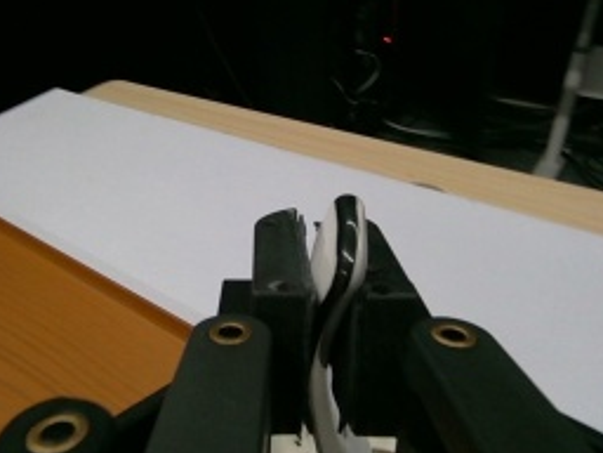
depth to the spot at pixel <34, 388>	32 centimetres.
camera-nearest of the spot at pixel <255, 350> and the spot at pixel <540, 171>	The spot at pixel <255, 350>.
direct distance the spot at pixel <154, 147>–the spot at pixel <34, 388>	31 centimetres.
